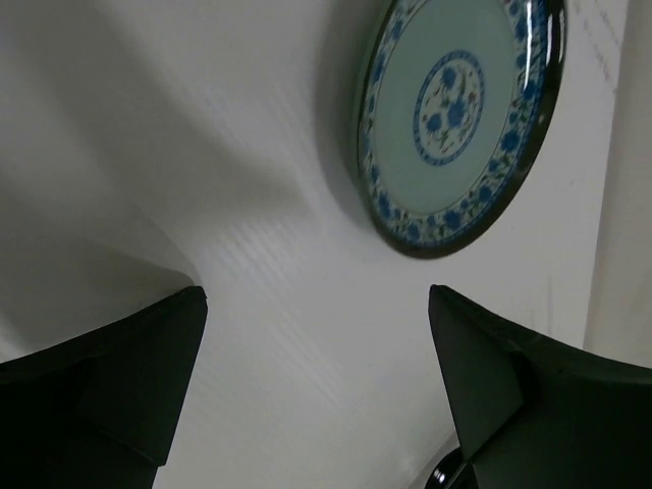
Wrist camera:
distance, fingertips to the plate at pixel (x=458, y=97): 12.2 centimetres
